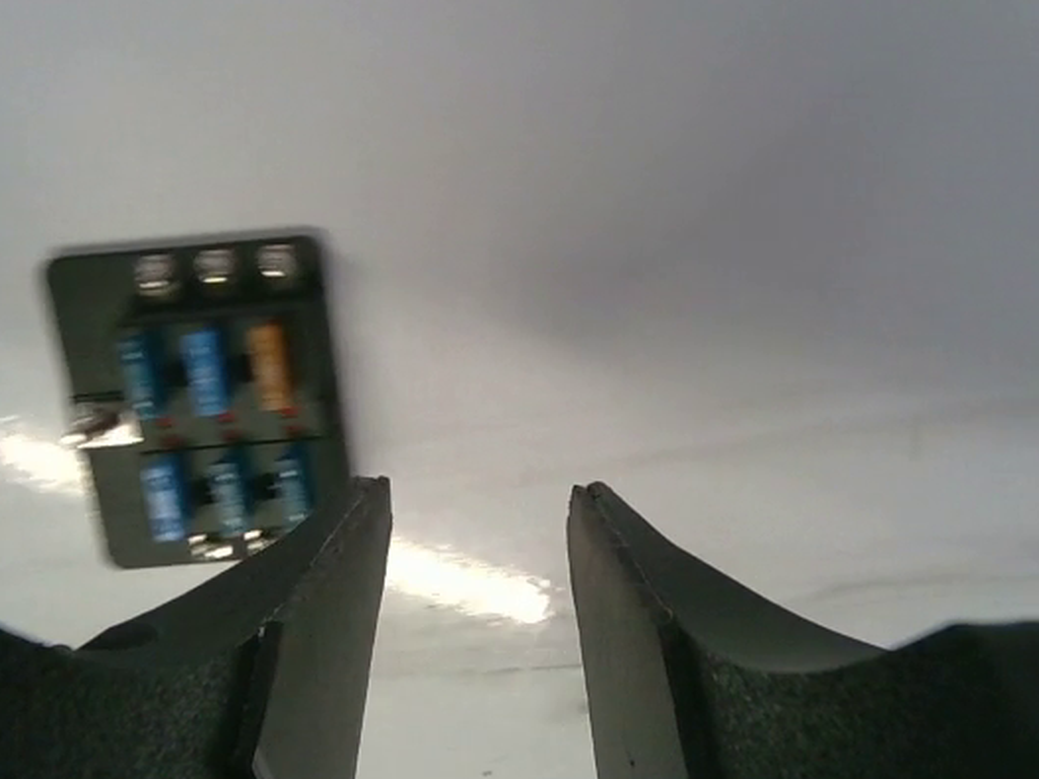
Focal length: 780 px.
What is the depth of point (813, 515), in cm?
22.1
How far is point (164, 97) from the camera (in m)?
0.187
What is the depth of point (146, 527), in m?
0.218
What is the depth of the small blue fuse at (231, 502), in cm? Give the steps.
True span ≈ 2.3 cm
Edge pixels: (223, 458), (238, 535)
Span in the image = sqrt((238 - 223)^2 + (535 - 458)^2) = 78 px
Depth = focal length * true span / span in the image = 780 * 2.3 / 78 = 23.0 cm
